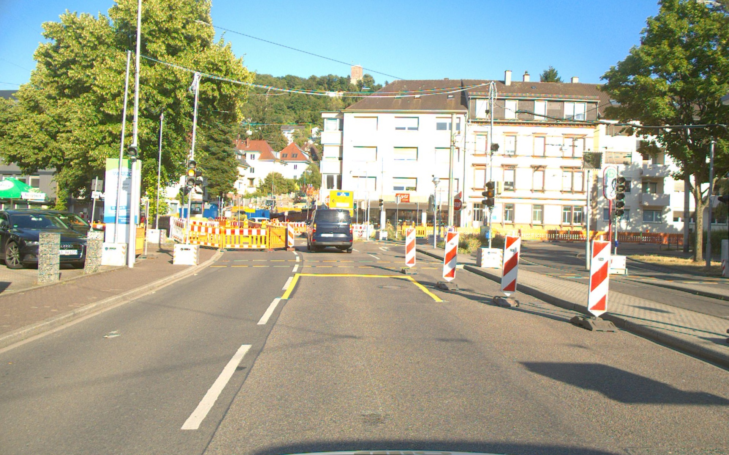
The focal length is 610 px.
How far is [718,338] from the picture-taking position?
7900 millimetres

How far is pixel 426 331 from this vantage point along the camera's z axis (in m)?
8.52

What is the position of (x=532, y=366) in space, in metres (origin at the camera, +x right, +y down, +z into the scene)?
(1.76, 1.47, 6.62)

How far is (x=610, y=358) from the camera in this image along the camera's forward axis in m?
7.13

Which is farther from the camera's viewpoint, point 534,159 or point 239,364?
point 534,159

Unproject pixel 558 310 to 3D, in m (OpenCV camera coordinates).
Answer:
(3.40, 1.50, 11.10)

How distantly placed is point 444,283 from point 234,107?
20.4 m

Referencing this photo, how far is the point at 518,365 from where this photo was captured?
22.1 feet

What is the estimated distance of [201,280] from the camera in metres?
15.4

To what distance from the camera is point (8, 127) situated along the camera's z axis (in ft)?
154

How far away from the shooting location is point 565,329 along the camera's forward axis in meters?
8.98

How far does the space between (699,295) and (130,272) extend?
565 inches

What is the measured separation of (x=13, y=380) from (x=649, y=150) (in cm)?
3142

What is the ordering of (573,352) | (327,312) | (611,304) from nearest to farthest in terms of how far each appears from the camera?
(573,352), (327,312), (611,304)

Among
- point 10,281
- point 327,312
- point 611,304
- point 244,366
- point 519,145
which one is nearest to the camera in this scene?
point 244,366

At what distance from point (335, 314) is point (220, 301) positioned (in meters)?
2.61

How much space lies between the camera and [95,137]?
88.6 feet

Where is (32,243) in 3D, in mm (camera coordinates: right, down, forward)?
(-8463, 461, 15364)

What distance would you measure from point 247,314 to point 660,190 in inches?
2434

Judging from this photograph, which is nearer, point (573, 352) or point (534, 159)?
point (573, 352)

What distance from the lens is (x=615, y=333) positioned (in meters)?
8.92

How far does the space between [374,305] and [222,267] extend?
9.87m

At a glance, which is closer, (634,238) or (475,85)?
(475,85)
